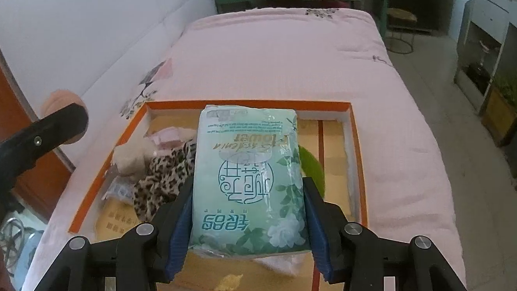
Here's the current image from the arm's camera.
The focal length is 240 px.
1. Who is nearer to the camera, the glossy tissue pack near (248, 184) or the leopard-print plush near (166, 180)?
The glossy tissue pack is nearer.
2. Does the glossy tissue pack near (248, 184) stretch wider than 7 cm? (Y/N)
N.
